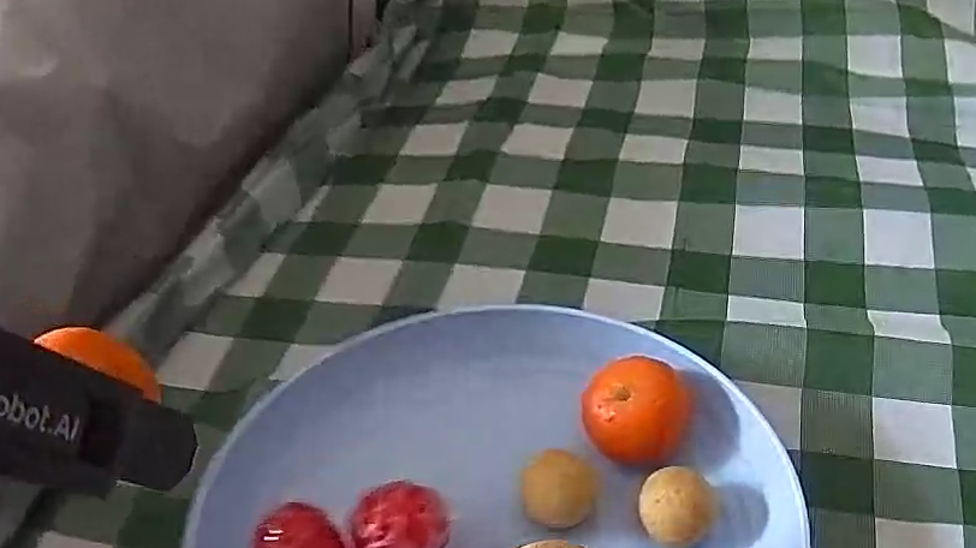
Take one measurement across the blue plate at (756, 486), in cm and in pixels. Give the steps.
Real size ≈ 19.4 cm
Edges: (194, 501), (790, 462)
Apparent size = √((790 − 194)² + (501 − 462)²) = 597 px
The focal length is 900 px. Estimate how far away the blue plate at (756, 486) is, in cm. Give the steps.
Distance = focal length × real size ÷ apparent size = 900 × 19.4 ÷ 597 = 29.2 cm
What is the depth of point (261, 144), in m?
0.433
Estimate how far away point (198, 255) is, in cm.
38.3
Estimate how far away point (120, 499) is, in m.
0.311
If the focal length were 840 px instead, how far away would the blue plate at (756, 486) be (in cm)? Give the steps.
Distance = focal length × real size ÷ apparent size = 840 × 19.4 ÷ 597 = 27.3 cm
